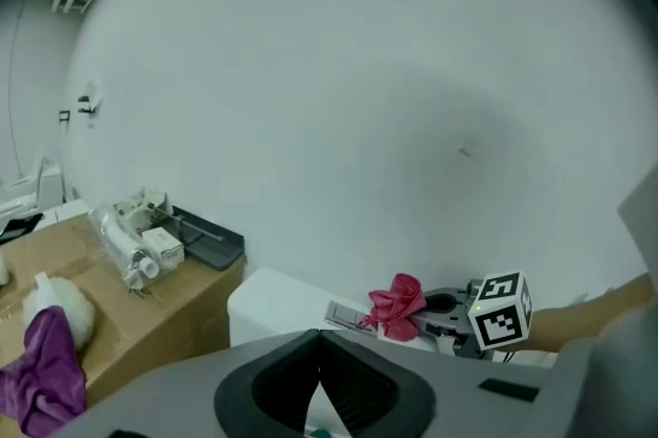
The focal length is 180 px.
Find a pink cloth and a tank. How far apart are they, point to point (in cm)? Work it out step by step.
Pink cloth: pixel (397, 305), depth ≈ 27.3 cm
Tank: pixel (282, 302), depth ≈ 27.8 cm
Difference in the image plane ≈ 18.7 cm
Depth difference = 27.8 - 27.3 = 0.5 cm
Straight-line distance = sqrt(difference in the image plane^2 + depth difference^2) = sqrt(18.7^2 + 0.5^2) = 18.7 cm
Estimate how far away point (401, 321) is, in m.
0.27
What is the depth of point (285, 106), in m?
0.33
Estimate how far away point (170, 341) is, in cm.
26.6
